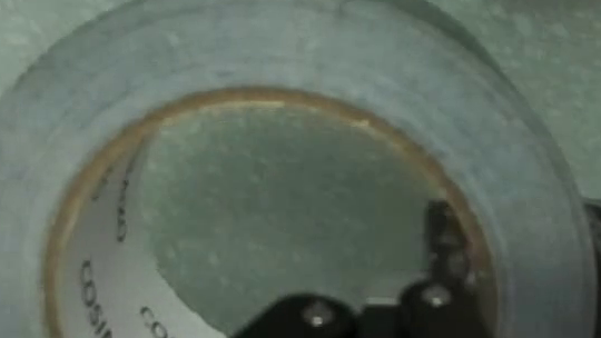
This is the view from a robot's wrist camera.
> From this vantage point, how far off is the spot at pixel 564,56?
~25.0 centimeters
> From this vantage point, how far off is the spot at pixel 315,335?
~11.6 centimeters
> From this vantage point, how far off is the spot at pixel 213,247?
~28.6 centimeters
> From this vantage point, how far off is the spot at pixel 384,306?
~13.1 centimeters
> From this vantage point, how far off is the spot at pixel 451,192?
~14.0 centimeters
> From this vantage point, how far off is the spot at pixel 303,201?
~27.7 centimeters
